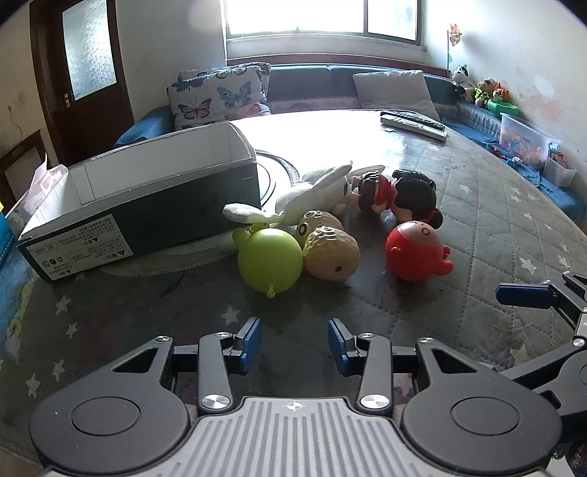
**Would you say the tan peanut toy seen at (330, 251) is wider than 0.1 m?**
No

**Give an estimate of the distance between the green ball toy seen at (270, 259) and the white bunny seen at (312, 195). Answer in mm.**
86 mm

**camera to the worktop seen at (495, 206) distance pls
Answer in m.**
0.31 m

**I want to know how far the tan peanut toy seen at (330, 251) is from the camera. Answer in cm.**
20 cm

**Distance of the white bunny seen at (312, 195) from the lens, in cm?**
24 cm

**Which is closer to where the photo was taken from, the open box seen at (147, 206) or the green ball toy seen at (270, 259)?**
The green ball toy

